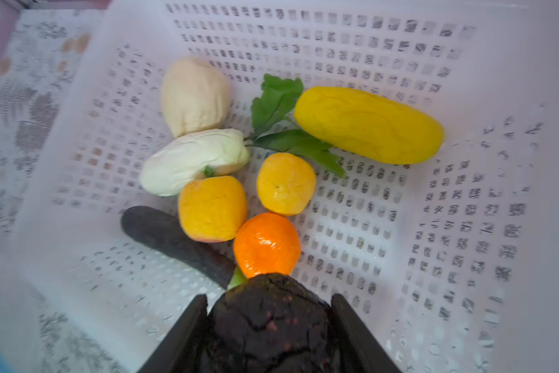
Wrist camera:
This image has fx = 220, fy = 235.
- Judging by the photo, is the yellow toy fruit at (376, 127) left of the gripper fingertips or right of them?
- Right.
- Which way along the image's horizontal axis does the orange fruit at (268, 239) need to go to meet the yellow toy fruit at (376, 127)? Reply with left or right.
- Right.
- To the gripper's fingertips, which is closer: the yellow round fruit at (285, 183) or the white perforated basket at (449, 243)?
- The yellow round fruit.
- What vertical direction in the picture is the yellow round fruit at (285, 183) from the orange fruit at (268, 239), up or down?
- Up.
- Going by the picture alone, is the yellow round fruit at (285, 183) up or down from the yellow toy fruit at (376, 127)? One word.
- Down.
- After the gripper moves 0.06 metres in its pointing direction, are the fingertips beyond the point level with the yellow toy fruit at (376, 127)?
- No.
